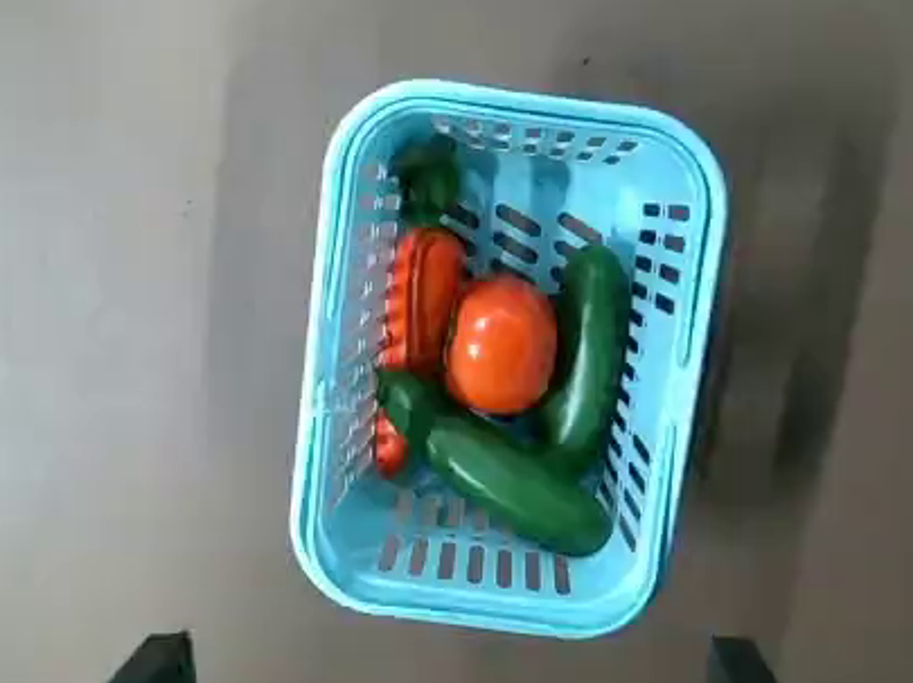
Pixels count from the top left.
The red vegetable @ (418, 305) and the shopping basket @ (508, 596) differ in depth, and the closer of them is the shopping basket.
Measured from the camera, the tomato @ (503, 348) is 0.514m away.
The breadth of the tomato @ (503, 348) is about 0.065m.
